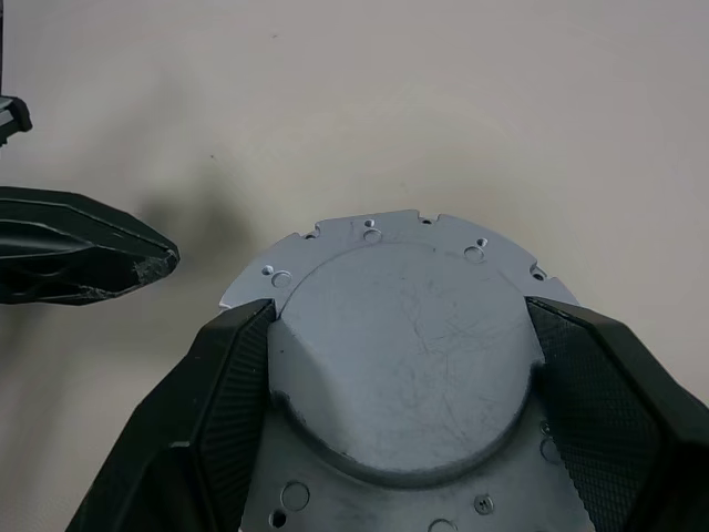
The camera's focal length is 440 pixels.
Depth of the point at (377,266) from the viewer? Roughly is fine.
10 centimetres

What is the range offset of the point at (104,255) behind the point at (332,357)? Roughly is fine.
3 centimetres

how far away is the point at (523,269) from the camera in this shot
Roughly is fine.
11 centimetres

